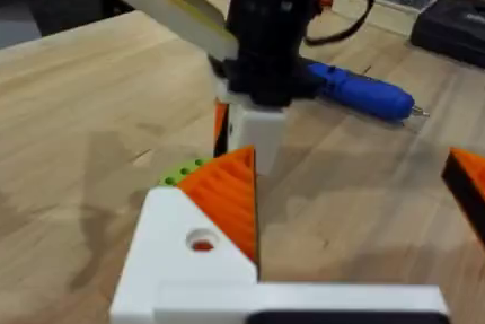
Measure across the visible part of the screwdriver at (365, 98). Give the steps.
Actual span ~ 4.5 cm
Edge pixels: (361, 111), (372, 78)
Apparent span = sqrt((372 - 361)**2 + (111 - 78)**2) = 35 px
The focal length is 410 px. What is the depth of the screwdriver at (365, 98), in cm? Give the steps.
Distance from the camera = focal length * actual span / apparent span = 410 * 4.5 / 35 = 52.7 cm
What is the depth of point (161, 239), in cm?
10.3
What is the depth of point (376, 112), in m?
0.540
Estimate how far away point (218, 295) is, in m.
0.086
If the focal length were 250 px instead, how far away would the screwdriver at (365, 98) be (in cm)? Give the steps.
Distance from the camera = focal length * actual span / apparent span = 250 * 4.5 / 35 = 32.1 cm
